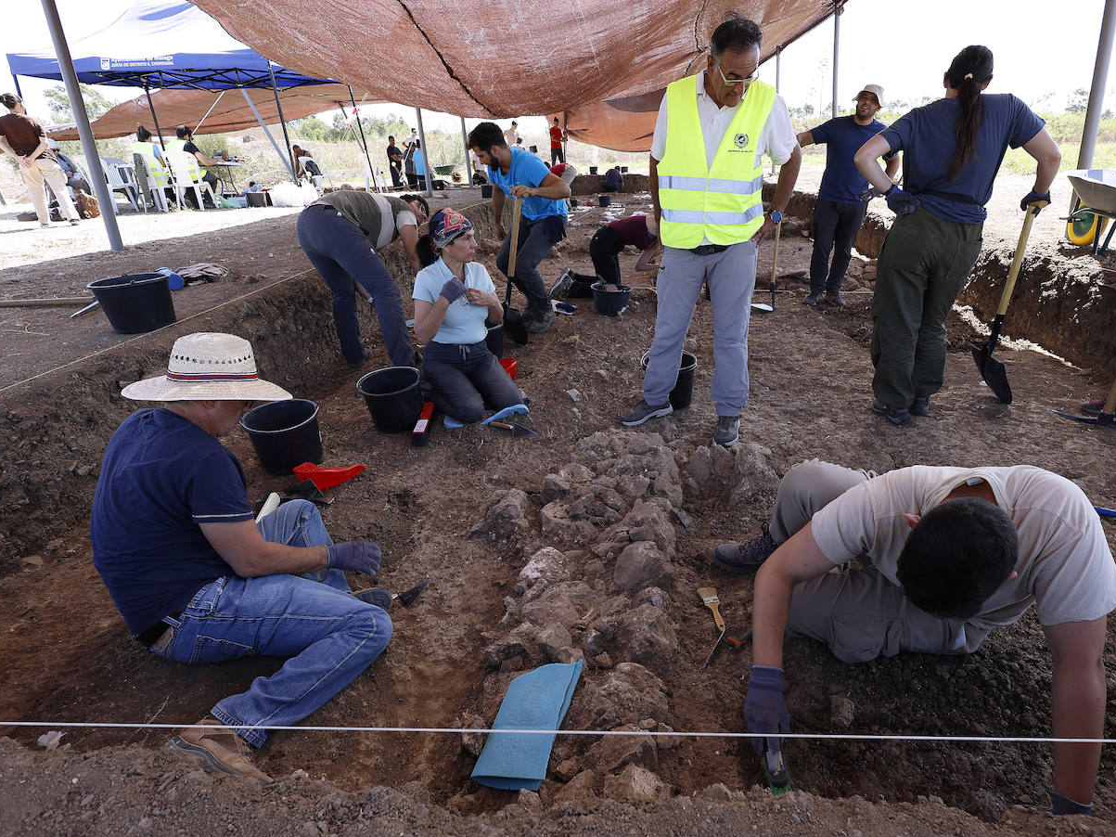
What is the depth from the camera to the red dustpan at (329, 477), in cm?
319.7
